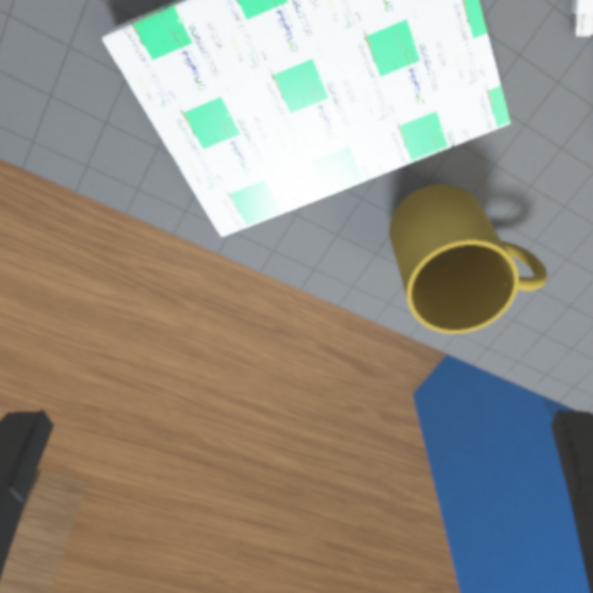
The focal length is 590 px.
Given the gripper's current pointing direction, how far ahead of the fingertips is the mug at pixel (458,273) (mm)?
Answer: Counting only the direction the gripper points, the mug at pixel (458,273) is ahead of the jaw tips by 267mm.
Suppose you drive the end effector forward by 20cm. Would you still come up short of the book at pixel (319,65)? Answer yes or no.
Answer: yes
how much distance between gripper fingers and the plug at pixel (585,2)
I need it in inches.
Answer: The distance from the fingertips to the plug at pixel (585,2) is 15in.
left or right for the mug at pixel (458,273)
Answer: For alignment with the mug at pixel (458,273), the direction of travel is right.
